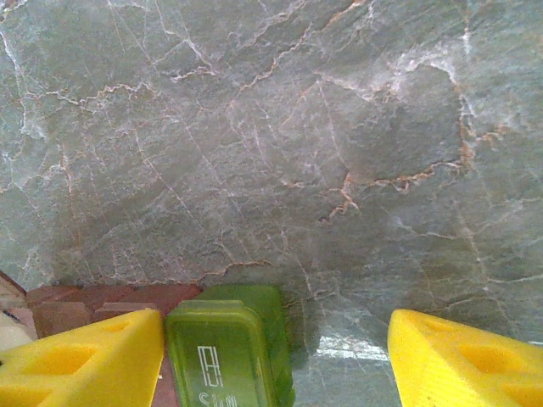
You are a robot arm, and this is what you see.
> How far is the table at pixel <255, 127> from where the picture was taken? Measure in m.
0.098
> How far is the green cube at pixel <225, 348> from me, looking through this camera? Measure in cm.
8.7
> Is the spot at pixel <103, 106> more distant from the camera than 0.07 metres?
Yes.
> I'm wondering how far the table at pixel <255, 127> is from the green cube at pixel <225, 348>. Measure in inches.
2.4
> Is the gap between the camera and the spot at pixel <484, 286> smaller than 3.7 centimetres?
No.
